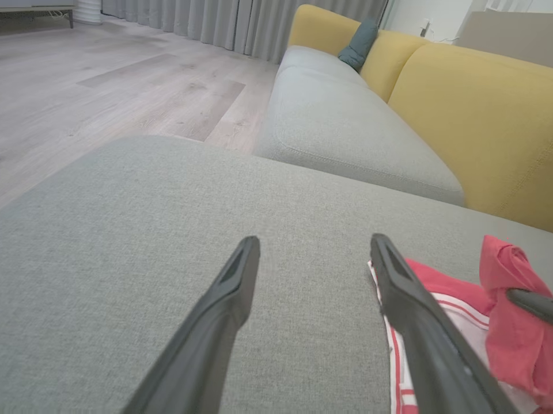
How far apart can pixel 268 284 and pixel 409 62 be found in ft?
5.285

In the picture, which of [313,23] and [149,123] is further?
[313,23]

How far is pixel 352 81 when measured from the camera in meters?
1.576

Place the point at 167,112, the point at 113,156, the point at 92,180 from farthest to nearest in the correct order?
1. the point at 167,112
2. the point at 113,156
3. the point at 92,180

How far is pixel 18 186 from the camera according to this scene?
2.836ft

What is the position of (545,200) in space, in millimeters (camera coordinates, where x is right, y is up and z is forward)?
(665, 19, 607)

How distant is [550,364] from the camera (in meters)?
0.145

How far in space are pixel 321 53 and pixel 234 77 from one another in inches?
30.57

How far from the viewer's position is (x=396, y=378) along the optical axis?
0.682 ft

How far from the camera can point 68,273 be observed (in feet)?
0.798

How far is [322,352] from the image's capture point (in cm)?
21.9

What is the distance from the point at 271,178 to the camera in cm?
43.1

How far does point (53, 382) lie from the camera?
0.181m

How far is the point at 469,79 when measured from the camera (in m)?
0.887

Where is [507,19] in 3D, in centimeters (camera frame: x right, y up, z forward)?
(105.7, 87.7, 116.1)

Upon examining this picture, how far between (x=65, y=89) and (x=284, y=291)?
1715 millimetres

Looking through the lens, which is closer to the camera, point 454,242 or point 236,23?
point 454,242

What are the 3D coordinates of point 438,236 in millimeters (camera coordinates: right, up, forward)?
(231, -42, 377)

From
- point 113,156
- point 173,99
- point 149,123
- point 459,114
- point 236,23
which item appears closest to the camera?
point 113,156

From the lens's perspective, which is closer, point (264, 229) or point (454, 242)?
point (264, 229)

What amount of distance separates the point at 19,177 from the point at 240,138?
86.1 centimetres

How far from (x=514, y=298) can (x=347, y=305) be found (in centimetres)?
13.4

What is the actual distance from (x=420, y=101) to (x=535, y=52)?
0.456 m
